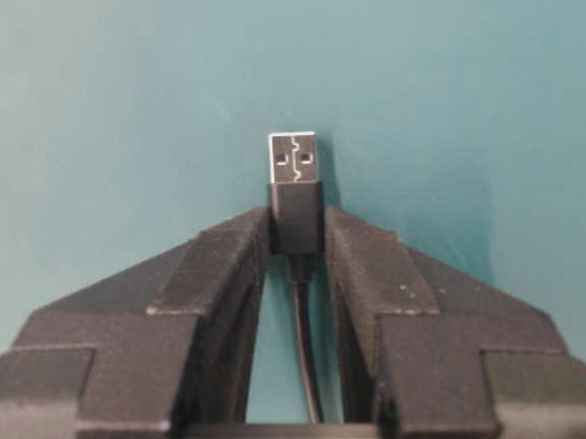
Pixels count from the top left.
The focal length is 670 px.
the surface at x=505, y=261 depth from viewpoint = 141 mm
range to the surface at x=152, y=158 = 143 mm
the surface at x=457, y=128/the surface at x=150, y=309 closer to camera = The surface at x=150, y=309
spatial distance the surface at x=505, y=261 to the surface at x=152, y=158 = 79 mm
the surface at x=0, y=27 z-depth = 143 mm
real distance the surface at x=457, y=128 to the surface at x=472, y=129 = 3 mm
